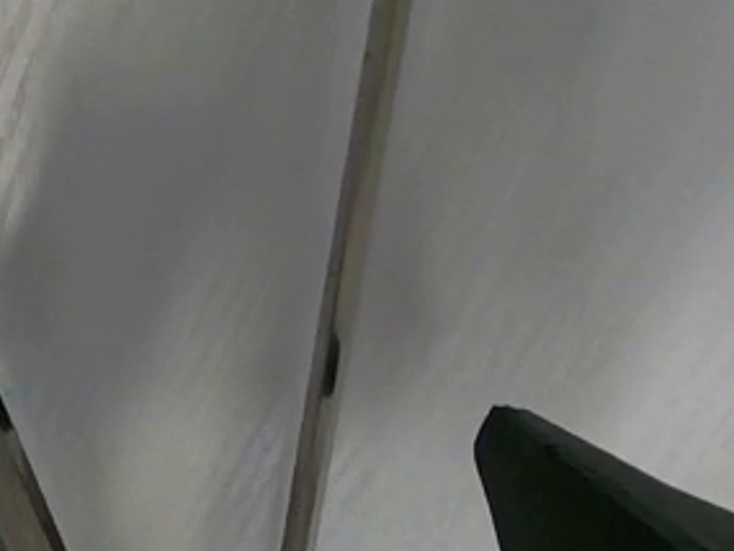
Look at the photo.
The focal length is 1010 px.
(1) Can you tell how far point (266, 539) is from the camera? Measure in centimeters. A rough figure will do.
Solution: 18 centimeters
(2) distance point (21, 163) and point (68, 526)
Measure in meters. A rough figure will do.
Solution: 0.07 meters
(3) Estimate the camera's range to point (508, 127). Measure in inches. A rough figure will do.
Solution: 6 inches
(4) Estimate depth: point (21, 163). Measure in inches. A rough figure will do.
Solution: 6 inches
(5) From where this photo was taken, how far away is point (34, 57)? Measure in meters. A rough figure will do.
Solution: 0.15 meters
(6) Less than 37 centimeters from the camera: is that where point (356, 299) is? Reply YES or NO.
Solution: YES
